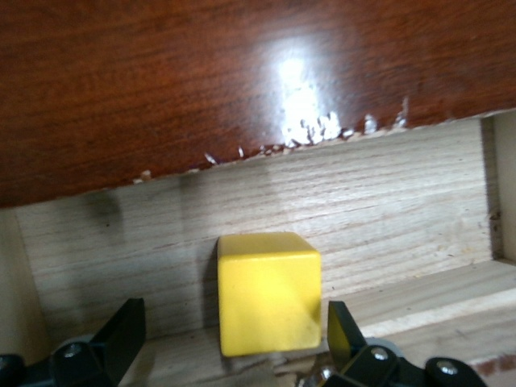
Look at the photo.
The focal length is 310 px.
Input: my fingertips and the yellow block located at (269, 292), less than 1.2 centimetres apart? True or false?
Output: false
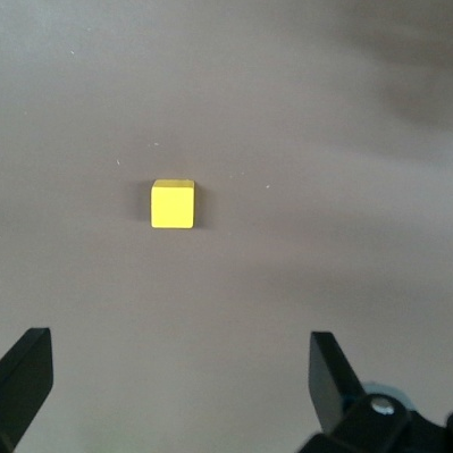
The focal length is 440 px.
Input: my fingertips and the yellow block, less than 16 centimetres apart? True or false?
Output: false
